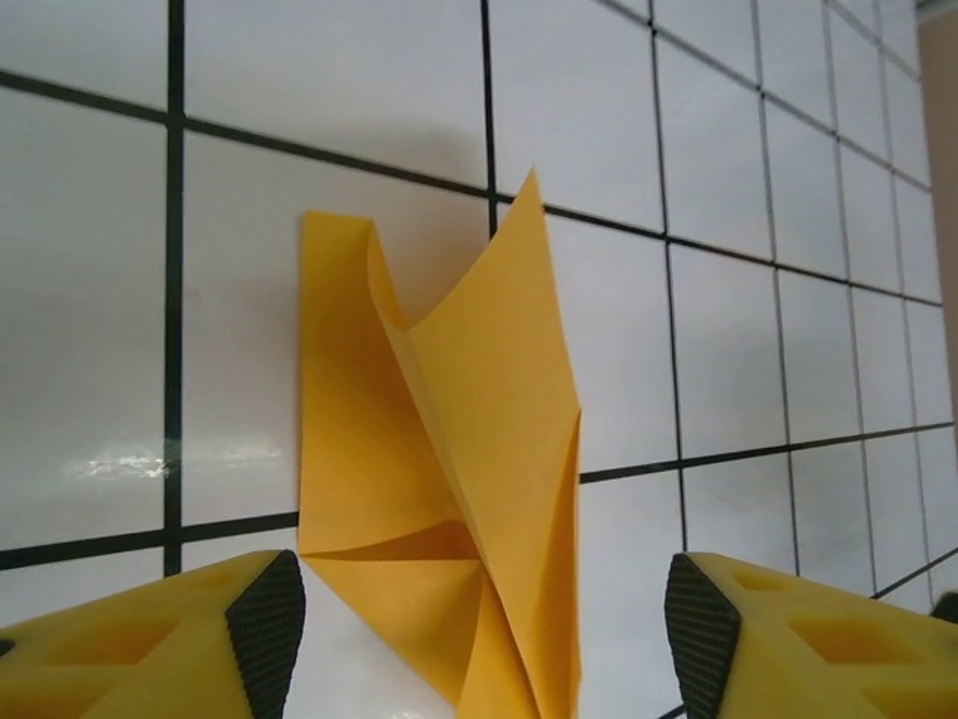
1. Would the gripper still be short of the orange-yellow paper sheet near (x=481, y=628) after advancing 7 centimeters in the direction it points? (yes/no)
no
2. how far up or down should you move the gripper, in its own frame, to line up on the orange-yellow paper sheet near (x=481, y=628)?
down 7.3 centimeters
